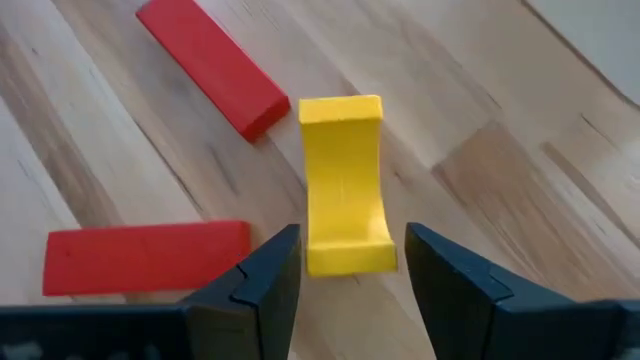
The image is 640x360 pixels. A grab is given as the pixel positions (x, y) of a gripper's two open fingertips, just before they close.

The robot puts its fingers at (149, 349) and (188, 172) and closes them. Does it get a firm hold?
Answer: Yes

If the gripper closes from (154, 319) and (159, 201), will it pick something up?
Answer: Yes

